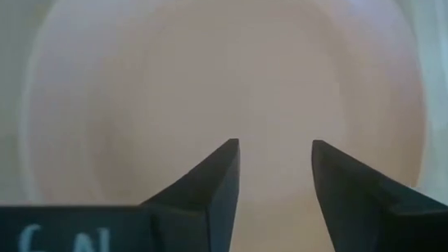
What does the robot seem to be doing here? The gripper seems to be positioned over a round, pale pinkish object, but the exact task isn't clear.
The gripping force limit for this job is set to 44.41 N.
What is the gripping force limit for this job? The gripping force limit is 44.41 N.
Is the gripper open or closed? The gripper is open, with a clear gap between its two fingers.
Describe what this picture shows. A blurry close-up shows two dark gripper fingers in front of a large, round, pale pinkish object that looks like a plate or shallow dish on a greyish-green surface.
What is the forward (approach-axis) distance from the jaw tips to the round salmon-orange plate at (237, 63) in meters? 0.095
